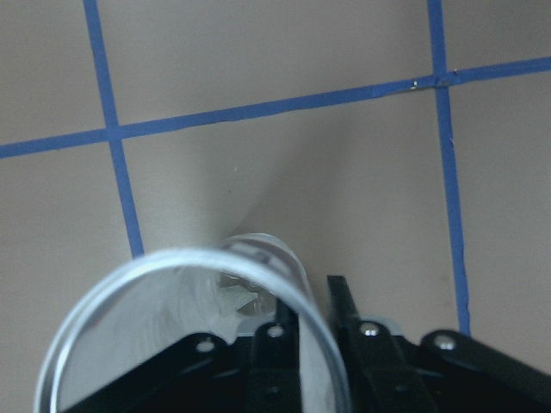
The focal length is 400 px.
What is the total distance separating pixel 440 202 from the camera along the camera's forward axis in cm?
29.8

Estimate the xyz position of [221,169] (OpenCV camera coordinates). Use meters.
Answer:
(-0.045, -0.026, 0.298)

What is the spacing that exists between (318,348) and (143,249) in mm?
201

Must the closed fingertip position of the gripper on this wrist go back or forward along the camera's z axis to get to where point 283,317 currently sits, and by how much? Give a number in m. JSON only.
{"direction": "back", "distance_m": 0.030}

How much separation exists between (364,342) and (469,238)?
21.9 cm

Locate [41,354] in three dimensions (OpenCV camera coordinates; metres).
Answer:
(-0.189, 0.118, 0.314)

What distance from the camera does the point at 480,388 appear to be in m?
0.08

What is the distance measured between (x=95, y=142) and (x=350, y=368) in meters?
0.26

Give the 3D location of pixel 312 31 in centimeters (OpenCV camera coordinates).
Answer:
(2.2, -12.4, 28.7)

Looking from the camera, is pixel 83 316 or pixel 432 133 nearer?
pixel 83 316

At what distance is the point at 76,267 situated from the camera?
12.09 inches

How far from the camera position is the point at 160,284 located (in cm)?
25.7

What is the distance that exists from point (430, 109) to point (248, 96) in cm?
13.2

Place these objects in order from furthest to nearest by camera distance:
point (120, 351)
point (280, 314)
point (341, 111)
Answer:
point (341, 111) > point (120, 351) > point (280, 314)

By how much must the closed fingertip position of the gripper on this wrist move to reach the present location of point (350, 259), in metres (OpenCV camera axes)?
(0.040, 0.002, 0.144)

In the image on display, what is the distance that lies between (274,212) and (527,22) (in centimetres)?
22.5

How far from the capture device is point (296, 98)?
0.958 ft

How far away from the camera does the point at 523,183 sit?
0.29 metres

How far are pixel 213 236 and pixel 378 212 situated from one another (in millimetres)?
125

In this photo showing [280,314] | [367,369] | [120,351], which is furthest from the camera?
[120,351]

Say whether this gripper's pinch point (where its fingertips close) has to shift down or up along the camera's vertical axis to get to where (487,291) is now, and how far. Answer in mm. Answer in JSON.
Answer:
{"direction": "down", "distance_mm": 27}

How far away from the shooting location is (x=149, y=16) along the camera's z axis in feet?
0.94

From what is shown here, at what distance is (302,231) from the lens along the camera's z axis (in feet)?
0.99

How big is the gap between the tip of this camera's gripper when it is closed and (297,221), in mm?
144

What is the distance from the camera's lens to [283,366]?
0.10 meters

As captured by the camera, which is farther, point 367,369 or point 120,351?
point 120,351
